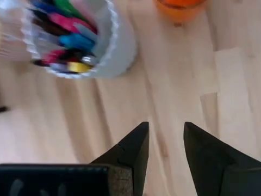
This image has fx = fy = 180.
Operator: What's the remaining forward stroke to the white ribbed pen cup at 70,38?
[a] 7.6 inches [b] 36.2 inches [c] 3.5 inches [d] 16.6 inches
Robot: c
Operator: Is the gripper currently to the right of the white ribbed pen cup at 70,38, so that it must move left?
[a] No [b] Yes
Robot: b
